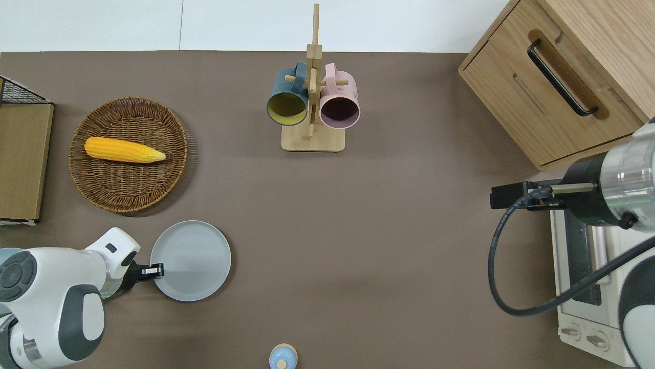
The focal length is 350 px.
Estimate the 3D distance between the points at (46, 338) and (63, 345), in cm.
2.3
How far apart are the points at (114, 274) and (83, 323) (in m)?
0.111
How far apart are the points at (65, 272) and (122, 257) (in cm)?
10.5
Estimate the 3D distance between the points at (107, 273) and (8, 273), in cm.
14.0
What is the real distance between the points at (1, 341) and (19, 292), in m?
0.088
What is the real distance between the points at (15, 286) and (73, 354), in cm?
12.3
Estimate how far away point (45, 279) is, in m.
0.496
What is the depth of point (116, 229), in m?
0.654
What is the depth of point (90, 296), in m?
0.547
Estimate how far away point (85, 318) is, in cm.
52.6
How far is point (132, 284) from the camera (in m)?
0.695
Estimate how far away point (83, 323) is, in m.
0.521
